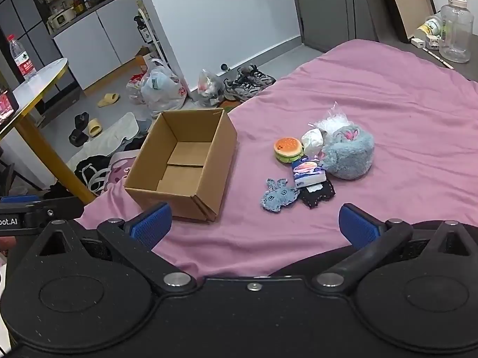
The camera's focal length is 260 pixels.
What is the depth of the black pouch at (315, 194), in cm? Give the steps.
True size ≈ 5.4 cm
Endpoints: (301, 199), (333, 189)
Apparent size = √((333 - 301)² + (199 - 189)²) = 34 px
Distance from the camera = focal length · true size / apparent size = 260 · 5.4 / 34 = 41.3 cm
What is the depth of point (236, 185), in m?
0.476
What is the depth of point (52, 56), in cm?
206.6
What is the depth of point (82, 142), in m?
1.549
